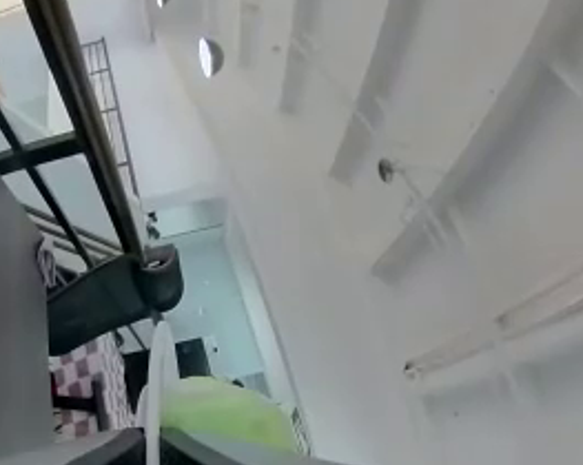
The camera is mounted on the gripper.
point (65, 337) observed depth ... 77.9 cm.
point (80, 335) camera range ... 81.7 cm.
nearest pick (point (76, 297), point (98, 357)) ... Point (76, 297).
